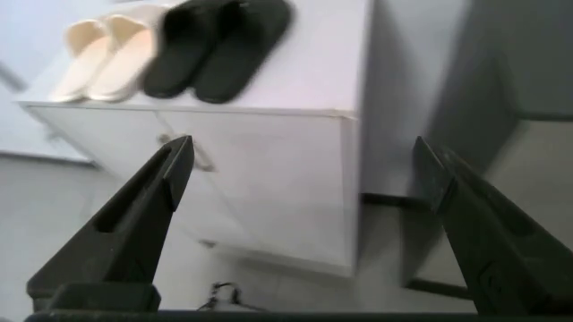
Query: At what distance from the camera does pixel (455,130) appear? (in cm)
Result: Approximately 46.2 centimeters.
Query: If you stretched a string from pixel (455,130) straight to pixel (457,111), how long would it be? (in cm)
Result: Approximately 3.0 centimeters.
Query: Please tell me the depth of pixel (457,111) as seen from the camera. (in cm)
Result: Approximately 45.4 centimeters.
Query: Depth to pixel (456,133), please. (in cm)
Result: Approximately 45.6 centimeters.
